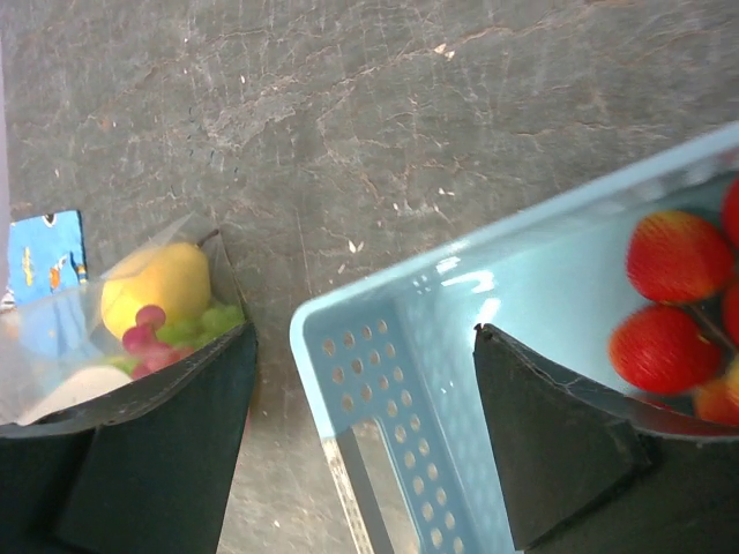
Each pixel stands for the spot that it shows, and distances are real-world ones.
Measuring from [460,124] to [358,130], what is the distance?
69 mm

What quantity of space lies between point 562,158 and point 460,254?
0.301ft

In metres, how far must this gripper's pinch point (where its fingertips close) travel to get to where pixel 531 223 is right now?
0.068

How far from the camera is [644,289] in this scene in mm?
183

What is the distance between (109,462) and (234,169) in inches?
12.49

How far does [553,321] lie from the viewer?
232mm

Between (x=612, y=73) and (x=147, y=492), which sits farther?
(x=612, y=73)

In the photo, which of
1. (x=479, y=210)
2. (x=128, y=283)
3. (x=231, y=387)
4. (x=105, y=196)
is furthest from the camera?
(x=105, y=196)

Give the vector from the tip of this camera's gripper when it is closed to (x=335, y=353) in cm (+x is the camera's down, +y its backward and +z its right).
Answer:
(2.2, -8.1, -1.5)

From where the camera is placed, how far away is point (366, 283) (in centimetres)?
19.3

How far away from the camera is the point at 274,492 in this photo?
14.63 inches

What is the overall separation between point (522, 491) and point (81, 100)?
556mm

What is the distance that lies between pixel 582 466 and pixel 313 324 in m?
0.160

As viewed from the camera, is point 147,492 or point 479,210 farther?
point 479,210

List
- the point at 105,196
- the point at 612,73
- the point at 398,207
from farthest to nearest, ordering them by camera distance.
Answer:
the point at 105,196 > the point at 398,207 > the point at 612,73

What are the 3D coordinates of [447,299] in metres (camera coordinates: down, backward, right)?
(0.012, -0.265, 0.046)

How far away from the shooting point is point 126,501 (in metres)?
0.069

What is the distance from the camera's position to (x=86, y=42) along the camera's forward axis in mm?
455

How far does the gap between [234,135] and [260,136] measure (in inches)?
1.13

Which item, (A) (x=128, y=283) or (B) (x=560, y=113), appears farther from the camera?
(A) (x=128, y=283)

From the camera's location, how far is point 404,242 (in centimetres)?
27.6

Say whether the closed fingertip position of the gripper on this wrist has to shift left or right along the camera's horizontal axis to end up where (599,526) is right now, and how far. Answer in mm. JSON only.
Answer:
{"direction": "right", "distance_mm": 39}

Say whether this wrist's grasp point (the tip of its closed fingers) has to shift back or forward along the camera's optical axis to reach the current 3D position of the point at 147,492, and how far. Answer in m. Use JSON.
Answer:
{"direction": "back", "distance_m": 0.074}

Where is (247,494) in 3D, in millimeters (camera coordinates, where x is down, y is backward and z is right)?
(189, -392, -106)

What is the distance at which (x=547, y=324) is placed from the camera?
23.4 centimetres

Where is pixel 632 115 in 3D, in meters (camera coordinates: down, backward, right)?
(-0.074, -0.203, 0.120)

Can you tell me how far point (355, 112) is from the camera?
285 mm
